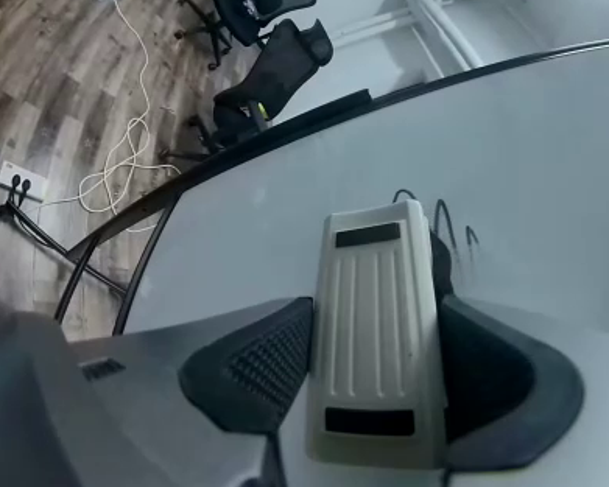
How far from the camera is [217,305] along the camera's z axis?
0.191m

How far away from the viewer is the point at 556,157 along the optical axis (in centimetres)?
9.1

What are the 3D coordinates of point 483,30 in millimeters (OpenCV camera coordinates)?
(1597, -2006, 1205)

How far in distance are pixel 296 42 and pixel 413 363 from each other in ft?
4.780

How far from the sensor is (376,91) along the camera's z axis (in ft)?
6.305

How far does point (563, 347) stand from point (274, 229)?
0.200 metres

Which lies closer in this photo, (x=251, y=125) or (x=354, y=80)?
(x=251, y=125)

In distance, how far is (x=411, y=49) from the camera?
67.35 inches

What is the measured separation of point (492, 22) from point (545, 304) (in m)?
2.922

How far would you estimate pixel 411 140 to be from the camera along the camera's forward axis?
0.171 meters

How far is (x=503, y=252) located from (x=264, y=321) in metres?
0.116

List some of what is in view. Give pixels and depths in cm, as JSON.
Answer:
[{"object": "white ribbed plastic block eraser", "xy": [373, 279], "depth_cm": 9.5}]

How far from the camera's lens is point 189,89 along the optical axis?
4.699 ft

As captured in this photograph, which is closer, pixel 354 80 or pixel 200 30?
pixel 200 30

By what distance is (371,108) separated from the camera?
0.230 meters

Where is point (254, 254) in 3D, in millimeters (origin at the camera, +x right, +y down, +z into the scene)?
(-40, 9, 198)

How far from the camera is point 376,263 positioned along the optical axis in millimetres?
96
